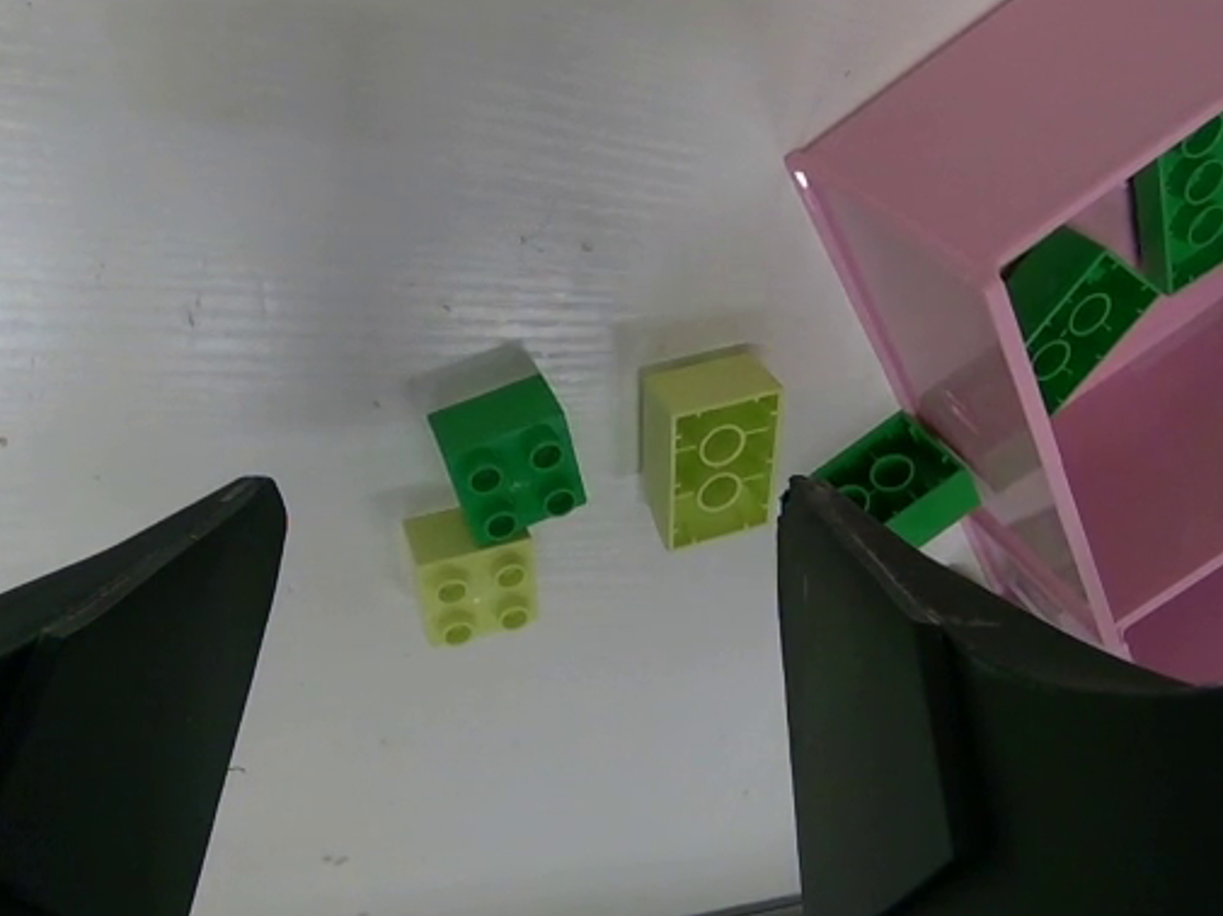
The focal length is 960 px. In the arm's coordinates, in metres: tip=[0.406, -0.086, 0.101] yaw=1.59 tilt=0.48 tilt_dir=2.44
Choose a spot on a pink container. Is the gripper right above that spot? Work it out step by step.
Pink container: at (1146, 512)
Where the gripper would land: (389, 289)
Gap right in the picture ≈ 0.211 m
Gap up in the picture ≈ -0.079 m
Picture right, in the arm's axes = (cos(yaw), sin(yaw)) = (cos(1.59), sin(1.59)) = (-0.019, 1.000)
Picture up, in the arm's axes = (-sin(yaw), cos(yaw)) = (-1.000, -0.019)
Move = gap right × picture right + gap up × picture up = 0.211 × (-0.019, 1.000) + (-0.079) × (-1.000, -0.019) = (0.075, 0.213) m
Goal = tip + move = (0.406, -0.086) + (0.075, 0.213) = (0.481, 0.127) m
Length of the move = √(0.075² + 0.213²) = 0.226 m
Lined up (within 0.02 m)? 0.226 ≥ 0.02, so no
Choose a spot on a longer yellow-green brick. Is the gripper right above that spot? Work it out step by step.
Longer yellow-green brick: at (715, 408)
Where the gripper would land: (389, 289)
Gap right in the picture ≈ 0.077 m
Gap up in the picture ≈ -0.034 m
Picture right, in the arm's axes = (cos(yaw), sin(yaw)) = (cos(1.59), sin(1.59)) = (-0.019, 1.000)
Picture up, in the arm's axes = (-sin(yaw), cos(yaw)) = (-1.000, -0.019)
Move = gap right × picture right + gap up × picture up = 0.077 × (-0.019, 1.000) + (-0.034) × (-1.000, -0.019) = (0.033, 0.078) m
Goal = tip + move = (0.406, -0.086) + (0.033, 0.078) = (0.439, -0.008) m
Length of the move = √(0.033² + 0.078²) = 0.085 m
Lined up (within 0.02 m)? 0.085 ≥ 0.02, so no
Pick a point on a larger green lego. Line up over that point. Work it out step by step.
Larger green lego: at (1199, 195)
Where the gripper would land: (389, 289)
Gap right in the picture ≈ 0.227 m
Gap up in the picture ≈ 0.007 m
Picture right, in the arm's axes = (cos(yaw), sin(yaw)) = (cos(1.59), sin(1.59)) = (-0.019, 1.000)
Picture up, in the arm's axes = (-sin(yaw), cos(yaw)) = (-1.000, -0.019)
Move = gap right × picture right + gap up × picture up = 0.227 × (-0.019, 1.000) + 0.007 × (-1.000, -0.019) = (-0.011, 0.227) m
Goal = tip + move = (0.406, -0.086) + (-0.011, 0.227) = (0.395, 0.141) m
Length of the move = √((-0.011)² + 0.227²) = 0.227 m
Already lined up (within 0.02 m)? 0.227 ≥ 0.02, so no
